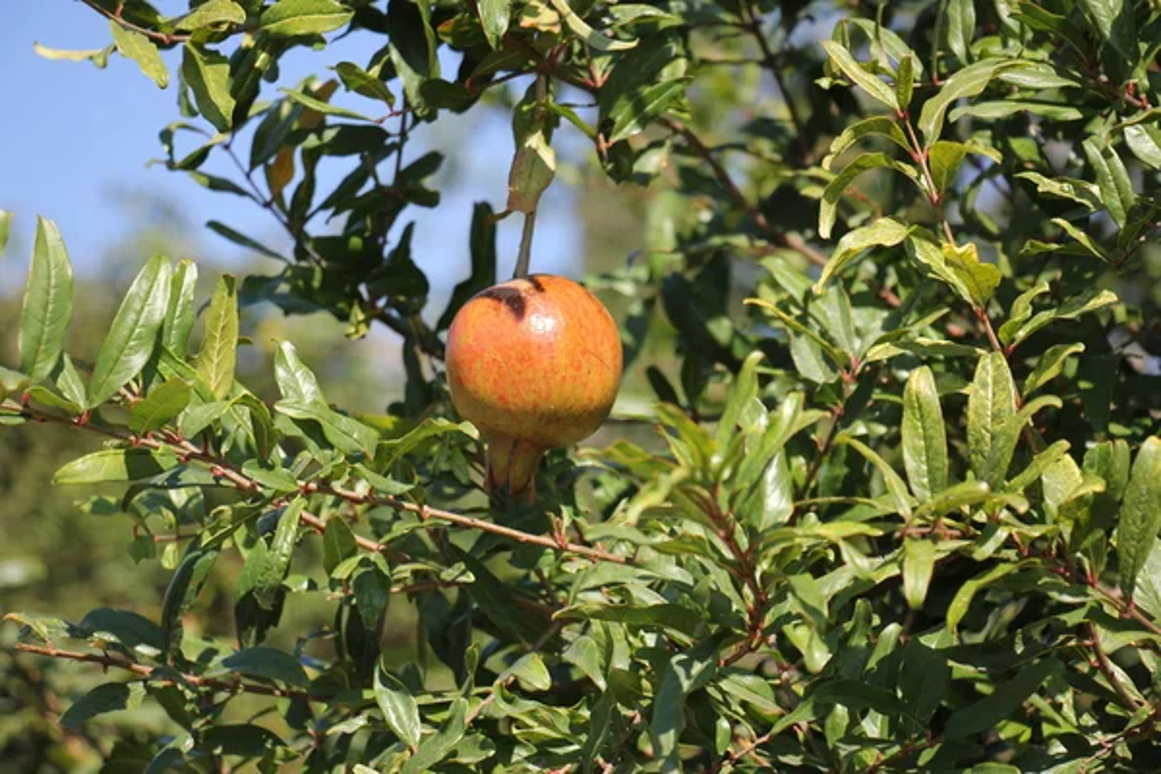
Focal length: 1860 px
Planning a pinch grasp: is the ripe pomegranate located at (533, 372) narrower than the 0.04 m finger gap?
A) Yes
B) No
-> B
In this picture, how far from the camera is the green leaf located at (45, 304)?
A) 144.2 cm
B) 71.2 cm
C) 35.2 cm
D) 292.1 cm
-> B
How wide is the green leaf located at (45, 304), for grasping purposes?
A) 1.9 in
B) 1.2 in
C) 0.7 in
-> C
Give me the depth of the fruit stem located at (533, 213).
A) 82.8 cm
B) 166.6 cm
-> A
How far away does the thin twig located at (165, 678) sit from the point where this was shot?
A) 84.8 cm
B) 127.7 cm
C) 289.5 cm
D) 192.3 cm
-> A
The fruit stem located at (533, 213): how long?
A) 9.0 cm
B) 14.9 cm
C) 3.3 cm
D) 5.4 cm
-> A
